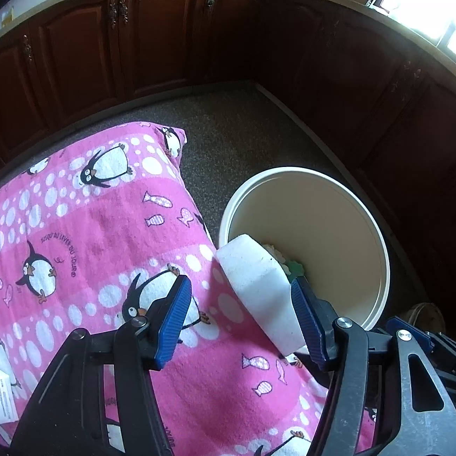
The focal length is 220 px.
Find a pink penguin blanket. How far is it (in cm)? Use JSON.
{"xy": [86, 228], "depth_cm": 14.1}
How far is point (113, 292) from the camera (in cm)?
12.5
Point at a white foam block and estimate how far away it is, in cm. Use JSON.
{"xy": [257, 280], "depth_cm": 14.3}
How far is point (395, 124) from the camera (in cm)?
60.8
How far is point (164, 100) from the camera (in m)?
1.028
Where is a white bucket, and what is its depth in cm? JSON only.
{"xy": [382, 253], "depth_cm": 29.8}
